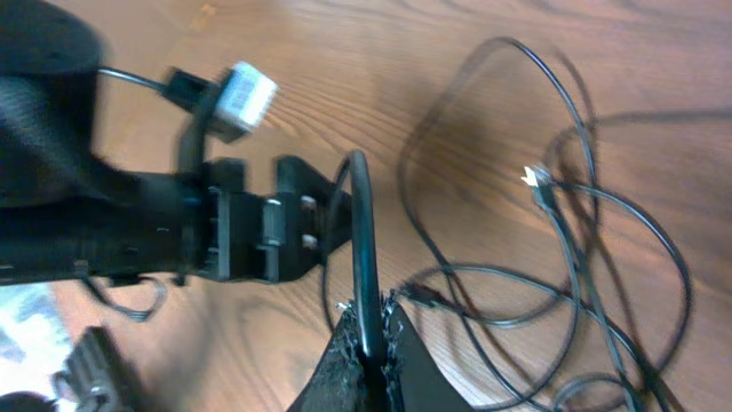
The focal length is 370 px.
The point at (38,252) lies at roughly 15.3 cm from the camera.
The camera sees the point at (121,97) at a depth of 77.7 cm.
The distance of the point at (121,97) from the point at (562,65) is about 82.3 cm.
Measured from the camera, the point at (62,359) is 57.5 cm away.
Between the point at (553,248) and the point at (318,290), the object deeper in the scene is the point at (318,290).
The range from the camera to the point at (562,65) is 35.5 cm.
